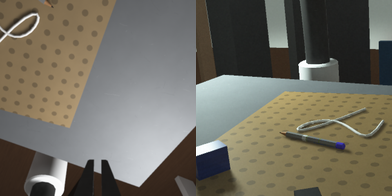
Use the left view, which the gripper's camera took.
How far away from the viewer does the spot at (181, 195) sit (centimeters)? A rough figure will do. 171
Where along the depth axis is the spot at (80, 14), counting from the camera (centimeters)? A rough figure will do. 27
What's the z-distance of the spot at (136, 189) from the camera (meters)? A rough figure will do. 1.64
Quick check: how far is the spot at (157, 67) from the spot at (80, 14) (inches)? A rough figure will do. 6
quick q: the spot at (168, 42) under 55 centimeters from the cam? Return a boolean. true
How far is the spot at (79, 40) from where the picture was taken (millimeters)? 292
